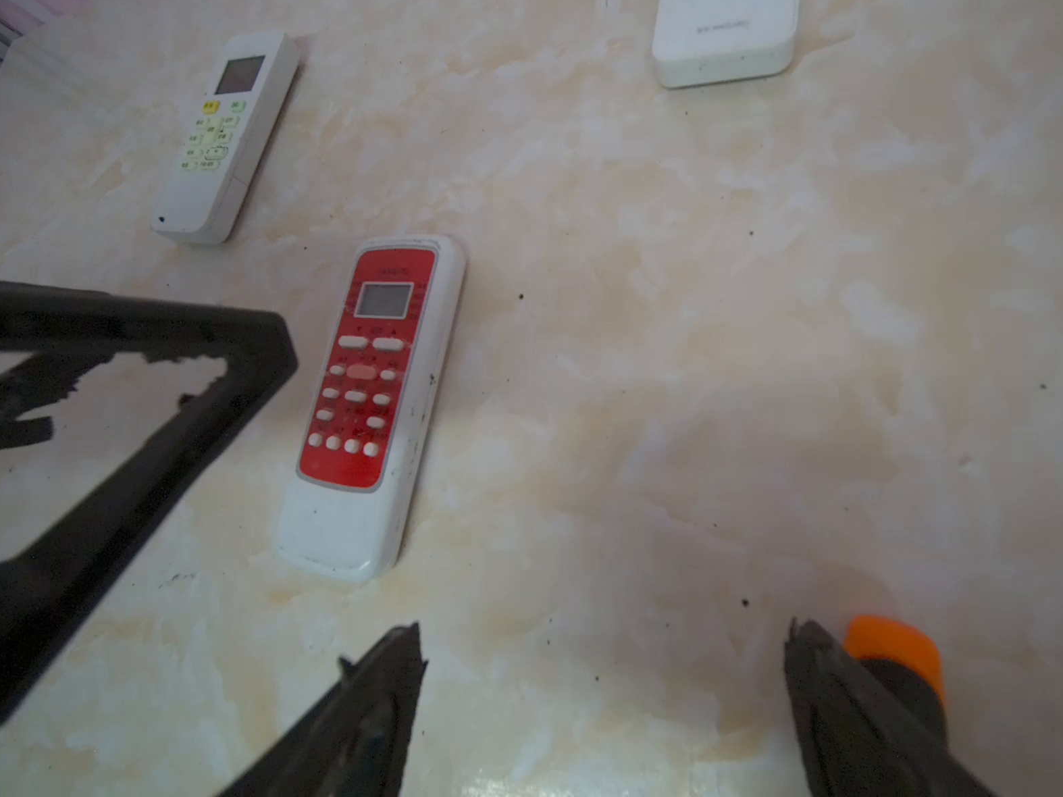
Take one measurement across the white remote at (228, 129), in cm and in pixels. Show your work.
Real span ~ 13.3 cm
Edges: (183, 241), (269, 31)
Apparent span = sqrt((269 - 183)**2 + (241 - 31)**2) = 227 px
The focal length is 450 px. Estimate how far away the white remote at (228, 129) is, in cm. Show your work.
Distance from the camera = focal length * real span / apparent span = 450 * 13.3 / 227 = 26.4 cm
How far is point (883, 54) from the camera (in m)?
0.169
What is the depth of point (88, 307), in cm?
7.8
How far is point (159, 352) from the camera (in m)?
0.089
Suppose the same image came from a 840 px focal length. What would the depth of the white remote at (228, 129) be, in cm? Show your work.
Distance from the camera = focal length * real span / apparent span = 840 * 13.3 / 227 = 49.2 cm
